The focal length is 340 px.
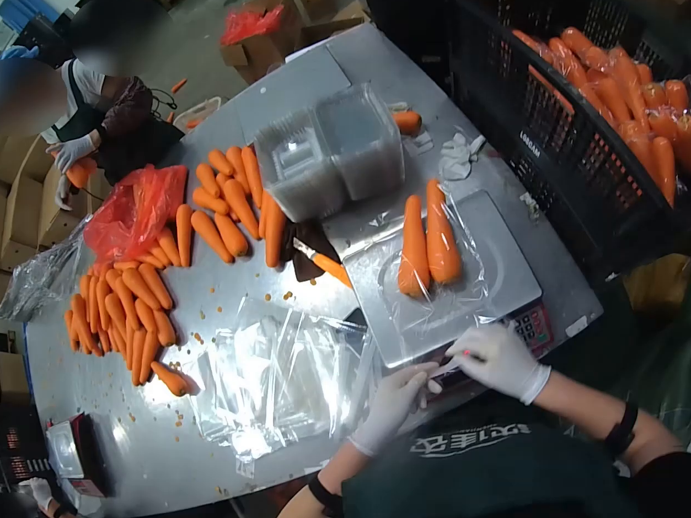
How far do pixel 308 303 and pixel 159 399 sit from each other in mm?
557

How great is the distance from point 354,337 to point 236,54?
188.0 cm

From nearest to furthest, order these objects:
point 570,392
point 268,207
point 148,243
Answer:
point 570,392, point 268,207, point 148,243

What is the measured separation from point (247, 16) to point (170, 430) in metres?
2.18

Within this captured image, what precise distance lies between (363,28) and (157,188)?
0.84 meters

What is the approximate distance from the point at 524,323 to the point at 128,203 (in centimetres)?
132.0

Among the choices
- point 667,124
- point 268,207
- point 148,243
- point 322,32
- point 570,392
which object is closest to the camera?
point 570,392

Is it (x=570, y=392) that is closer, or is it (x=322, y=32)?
(x=570, y=392)

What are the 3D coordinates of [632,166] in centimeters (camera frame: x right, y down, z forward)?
(37.1, -13.1, 31.4)

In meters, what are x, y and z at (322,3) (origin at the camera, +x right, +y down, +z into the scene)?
(-0.254, -2.012, 2.109)

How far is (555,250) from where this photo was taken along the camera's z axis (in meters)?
0.60

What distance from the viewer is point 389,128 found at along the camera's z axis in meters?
0.59

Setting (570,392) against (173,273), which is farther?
(173,273)

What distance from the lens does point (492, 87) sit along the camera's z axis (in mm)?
588

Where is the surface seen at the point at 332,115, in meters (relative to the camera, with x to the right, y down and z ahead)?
(-0.033, -0.286, 0.638)

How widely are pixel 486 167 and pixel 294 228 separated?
0.46 metres

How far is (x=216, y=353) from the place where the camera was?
770mm

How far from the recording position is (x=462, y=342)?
1.450 ft

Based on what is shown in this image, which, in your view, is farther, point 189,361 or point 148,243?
point 148,243

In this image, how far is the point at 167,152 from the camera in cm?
101.6

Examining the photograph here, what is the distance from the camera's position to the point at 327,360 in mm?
681

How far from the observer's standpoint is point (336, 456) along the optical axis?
0.41 m

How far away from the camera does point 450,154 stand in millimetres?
707
